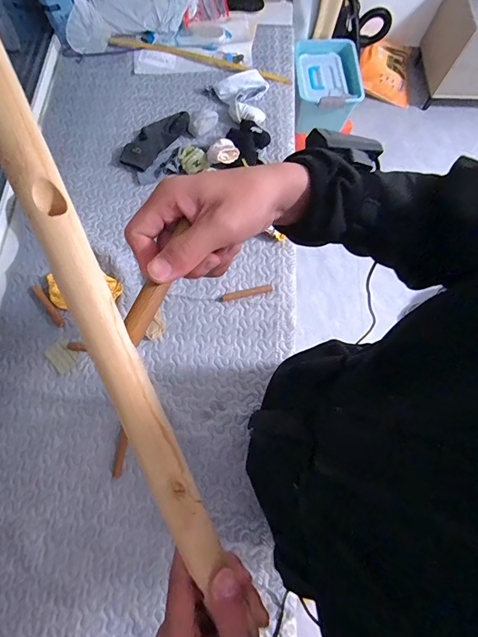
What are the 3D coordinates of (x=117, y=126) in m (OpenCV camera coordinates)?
(-0.340, -0.536, 0.915)

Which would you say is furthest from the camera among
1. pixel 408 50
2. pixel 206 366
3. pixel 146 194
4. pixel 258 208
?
pixel 408 50

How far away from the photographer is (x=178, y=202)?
245mm

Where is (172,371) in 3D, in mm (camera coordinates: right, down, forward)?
(-147, 114, 755)

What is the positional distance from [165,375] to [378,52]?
74.42 inches

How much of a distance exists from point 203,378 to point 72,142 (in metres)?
0.726

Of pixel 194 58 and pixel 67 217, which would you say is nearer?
pixel 67 217

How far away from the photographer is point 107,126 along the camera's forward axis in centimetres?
91.8

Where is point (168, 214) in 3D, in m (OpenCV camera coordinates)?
(-0.052, -0.077, 0.248)

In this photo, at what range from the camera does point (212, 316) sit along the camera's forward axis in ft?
2.617

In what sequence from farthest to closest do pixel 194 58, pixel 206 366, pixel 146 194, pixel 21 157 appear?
pixel 194 58 → pixel 146 194 → pixel 206 366 → pixel 21 157

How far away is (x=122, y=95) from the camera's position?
94.8cm

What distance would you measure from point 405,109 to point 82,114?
1.575 meters

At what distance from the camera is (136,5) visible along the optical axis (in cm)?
96.6

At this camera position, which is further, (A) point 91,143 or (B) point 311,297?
(B) point 311,297

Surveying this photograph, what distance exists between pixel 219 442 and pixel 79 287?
580 mm

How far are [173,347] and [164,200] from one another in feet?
1.823

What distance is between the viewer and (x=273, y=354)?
78.0cm

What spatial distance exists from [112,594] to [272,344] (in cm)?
55.1

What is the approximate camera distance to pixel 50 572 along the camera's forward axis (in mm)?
650

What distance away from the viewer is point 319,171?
27.9cm

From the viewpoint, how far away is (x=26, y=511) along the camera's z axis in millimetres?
671

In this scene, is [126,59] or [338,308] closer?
[126,59]
